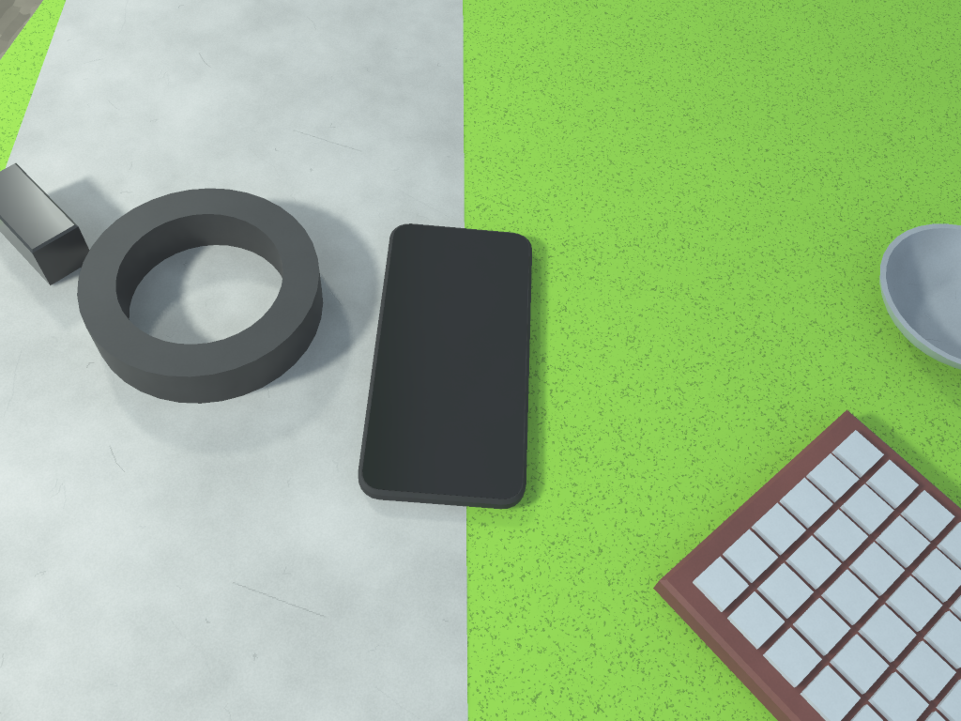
Relative to the camera, the phone at (x=450, y=370) sits at a depth of 42 cm.
Relative to the camera, the block at (x=38, y=226) sits at a depth of 42 cm.
Relative to the camera, the spot at pixel (x=949, y=273) sits at a depth of 48 cm.
Relative to the camera, the spot at pixel (x=945, y=239) sits at a depth of 47 cm.
